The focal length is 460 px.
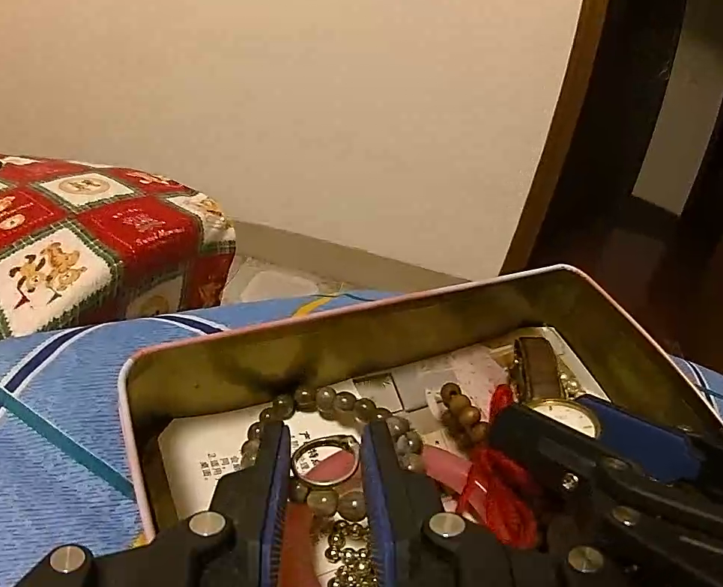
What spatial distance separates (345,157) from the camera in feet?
3.83

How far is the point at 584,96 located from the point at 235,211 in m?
1.01

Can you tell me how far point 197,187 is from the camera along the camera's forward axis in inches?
50.16

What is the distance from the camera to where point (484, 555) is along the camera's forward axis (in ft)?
0.22

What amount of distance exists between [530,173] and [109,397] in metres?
1.14

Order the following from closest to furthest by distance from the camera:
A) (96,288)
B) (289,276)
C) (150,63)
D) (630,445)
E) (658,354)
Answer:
(630,445) < (658,354) < (96,288) < (150,63) < (289,276)

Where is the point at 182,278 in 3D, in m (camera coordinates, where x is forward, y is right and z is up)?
(0.355, -0.145, 0.013)

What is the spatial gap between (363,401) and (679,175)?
124.33 inches

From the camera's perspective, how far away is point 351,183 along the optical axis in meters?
1.21

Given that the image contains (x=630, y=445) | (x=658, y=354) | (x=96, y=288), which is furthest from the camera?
(x=96, y=288)

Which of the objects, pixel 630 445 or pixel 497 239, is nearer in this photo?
pixel 630 445

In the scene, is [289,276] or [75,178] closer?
[75,178]

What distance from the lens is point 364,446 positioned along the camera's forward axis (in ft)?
0.37

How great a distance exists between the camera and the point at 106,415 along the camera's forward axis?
0.14 meters

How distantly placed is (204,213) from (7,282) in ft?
0.67

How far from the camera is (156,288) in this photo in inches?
12.55

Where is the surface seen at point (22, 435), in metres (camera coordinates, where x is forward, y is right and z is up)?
(0.125, -0.119, -0.049)

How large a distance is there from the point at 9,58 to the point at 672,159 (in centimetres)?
341.4

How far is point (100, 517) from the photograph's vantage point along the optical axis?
11.7cm

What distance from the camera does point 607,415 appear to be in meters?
0.15

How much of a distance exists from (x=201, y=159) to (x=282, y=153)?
9.62 inches

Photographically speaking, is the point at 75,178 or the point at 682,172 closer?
the point at 75,178

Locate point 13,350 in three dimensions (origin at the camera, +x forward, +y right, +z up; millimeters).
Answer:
(148, -142, -22)
